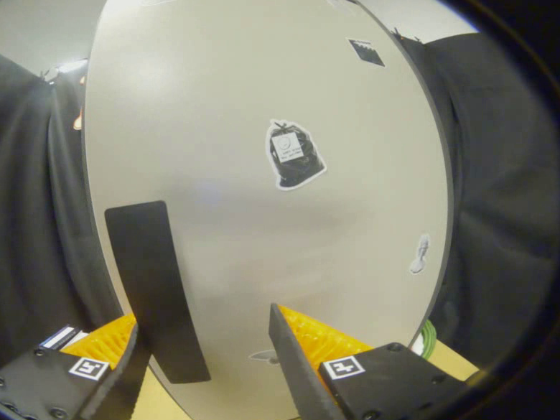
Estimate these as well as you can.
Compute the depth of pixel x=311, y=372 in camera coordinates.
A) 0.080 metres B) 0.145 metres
A
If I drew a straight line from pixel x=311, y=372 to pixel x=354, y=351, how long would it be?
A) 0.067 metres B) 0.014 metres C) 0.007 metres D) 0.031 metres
D
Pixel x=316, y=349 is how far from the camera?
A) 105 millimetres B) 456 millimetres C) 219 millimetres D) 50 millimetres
A
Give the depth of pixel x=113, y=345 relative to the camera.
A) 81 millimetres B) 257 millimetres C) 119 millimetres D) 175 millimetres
A
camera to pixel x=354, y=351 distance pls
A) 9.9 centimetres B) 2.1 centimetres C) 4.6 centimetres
A
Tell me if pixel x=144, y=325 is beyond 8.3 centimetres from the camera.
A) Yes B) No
A
